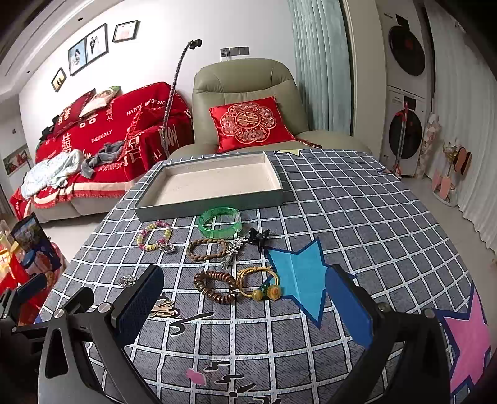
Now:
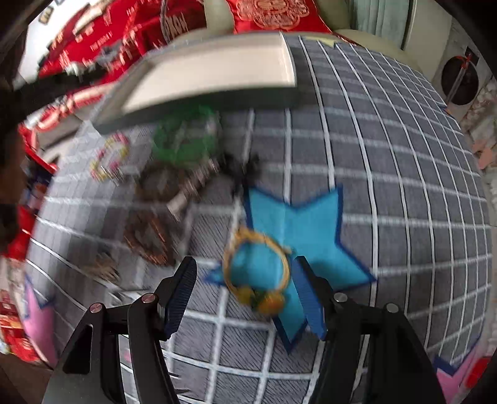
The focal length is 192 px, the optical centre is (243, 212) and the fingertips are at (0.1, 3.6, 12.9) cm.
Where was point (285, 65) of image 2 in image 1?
[271, 176]
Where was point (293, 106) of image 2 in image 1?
[281, 204]
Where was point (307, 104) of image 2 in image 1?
[289, 202]
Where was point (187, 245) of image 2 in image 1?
[235, 283]
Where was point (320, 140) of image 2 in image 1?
[300, 218]
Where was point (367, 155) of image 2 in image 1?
[329, 220]
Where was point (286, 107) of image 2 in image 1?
[277, 205]
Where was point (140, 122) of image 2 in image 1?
[176, 214]
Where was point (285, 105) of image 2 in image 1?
[276, 204]
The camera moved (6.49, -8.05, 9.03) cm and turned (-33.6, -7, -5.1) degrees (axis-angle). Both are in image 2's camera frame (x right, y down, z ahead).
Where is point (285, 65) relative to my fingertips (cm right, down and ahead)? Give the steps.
In image 1: (271, 176)
Lens distortion: too large to triangulate
Estimated depth ≈ 20.6 cm
Right of the camera ≈ 6.0 cm
Down from the camera ≈ -20.7 cm
From the fingertips = (right, down, depth) - fingertips = (6.0, -20.7, 20.6) - (0.1, 3.6, 12.9) = (5.9, -24.3, 7.7) cm
Between the fingers? no
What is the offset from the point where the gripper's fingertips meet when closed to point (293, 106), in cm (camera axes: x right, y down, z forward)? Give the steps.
In image 1: (281, 204)
Lens distortion: too large to triangulate
Estimated depth ≈ 16.8 cm
Right of the camera ≈ 5.1 cm
Down from the camera ≈ -10.7 cm
From the fingertips = (right, down, depth) - fingertips = (5.1, -10.7, 16.8) - (0.1, 3.6, 12.9) = (5.0, -14.3, 3.9) cm
Between the fingers? no
